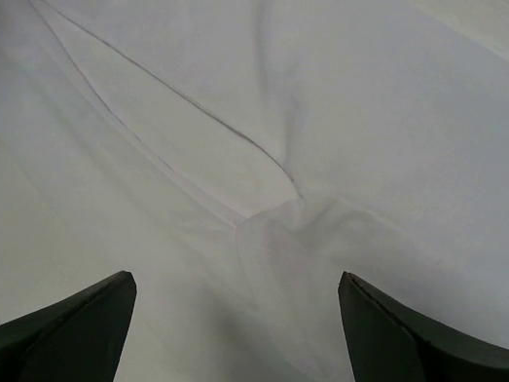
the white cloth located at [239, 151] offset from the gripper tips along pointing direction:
4.0 in.
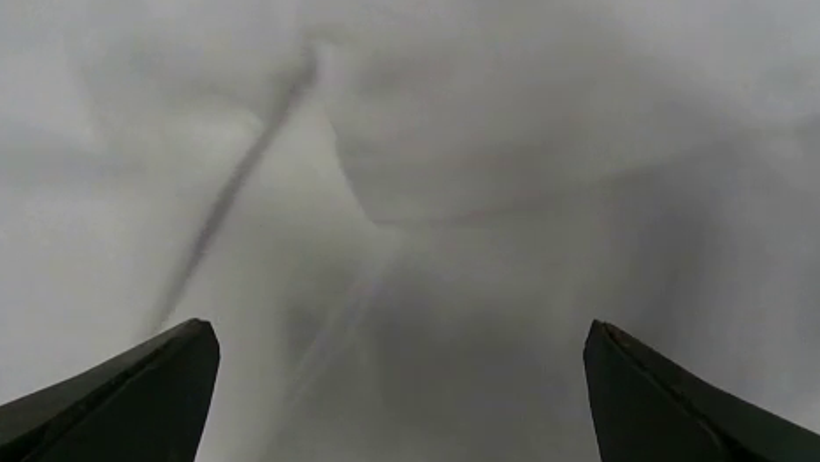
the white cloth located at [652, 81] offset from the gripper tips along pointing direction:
1.4 in.
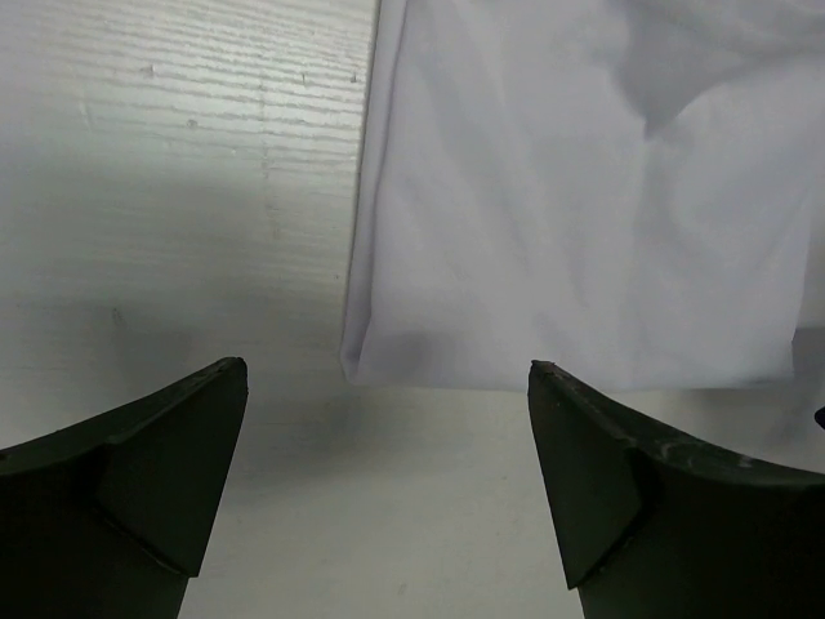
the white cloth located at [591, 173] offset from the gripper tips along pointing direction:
4.3 in.
